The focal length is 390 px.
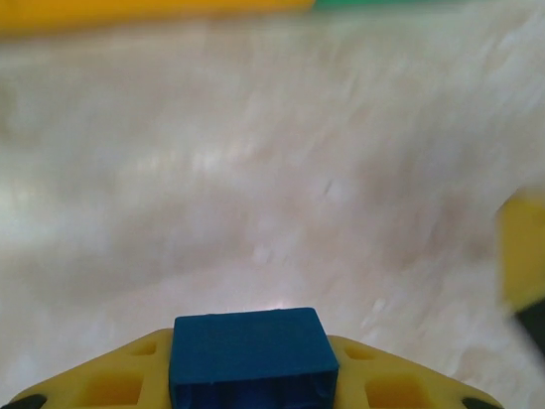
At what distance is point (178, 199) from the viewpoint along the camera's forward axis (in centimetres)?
16.8

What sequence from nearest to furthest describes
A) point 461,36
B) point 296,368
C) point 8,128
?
point 296,368 → point 8,128 → point 461,36

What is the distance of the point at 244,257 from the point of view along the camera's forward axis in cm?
18.4

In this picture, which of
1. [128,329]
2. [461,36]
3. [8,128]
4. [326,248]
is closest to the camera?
[8,128]

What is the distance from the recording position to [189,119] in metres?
0.167

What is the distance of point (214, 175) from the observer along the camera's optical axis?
0.571 feet

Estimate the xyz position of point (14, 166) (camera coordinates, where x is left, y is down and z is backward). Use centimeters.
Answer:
(9.6, -1.4, -13.9)

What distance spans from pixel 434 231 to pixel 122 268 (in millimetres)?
177

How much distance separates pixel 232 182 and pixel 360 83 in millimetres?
85

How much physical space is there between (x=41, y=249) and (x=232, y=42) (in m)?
0.117

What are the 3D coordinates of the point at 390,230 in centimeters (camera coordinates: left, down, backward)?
(-6.6, 1.5, -22.2)

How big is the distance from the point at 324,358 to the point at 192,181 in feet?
0.393

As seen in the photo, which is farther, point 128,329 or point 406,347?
point 406,347

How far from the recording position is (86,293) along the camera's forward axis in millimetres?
155

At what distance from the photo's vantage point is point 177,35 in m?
0.161

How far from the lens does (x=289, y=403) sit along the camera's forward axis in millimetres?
67

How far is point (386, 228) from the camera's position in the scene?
0.724ft

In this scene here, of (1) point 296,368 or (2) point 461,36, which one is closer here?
(1) point 296,368

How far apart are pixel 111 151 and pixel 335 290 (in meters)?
0.131

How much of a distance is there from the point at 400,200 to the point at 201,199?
0.115 metres

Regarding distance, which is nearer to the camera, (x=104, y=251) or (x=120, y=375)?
(x=120, y=375)

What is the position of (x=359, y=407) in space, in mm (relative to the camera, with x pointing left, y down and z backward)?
(-14, 32, -61)

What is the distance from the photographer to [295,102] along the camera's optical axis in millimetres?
188
